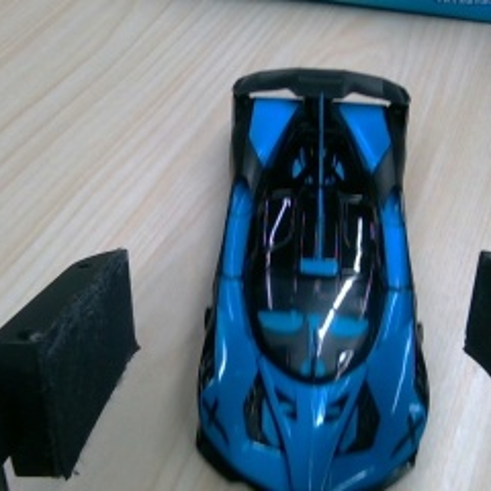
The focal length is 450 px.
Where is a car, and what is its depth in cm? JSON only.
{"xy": [314, 373], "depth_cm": 13.0}
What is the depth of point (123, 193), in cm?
18.8
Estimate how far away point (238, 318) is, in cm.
13.6
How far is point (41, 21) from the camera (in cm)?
24.2
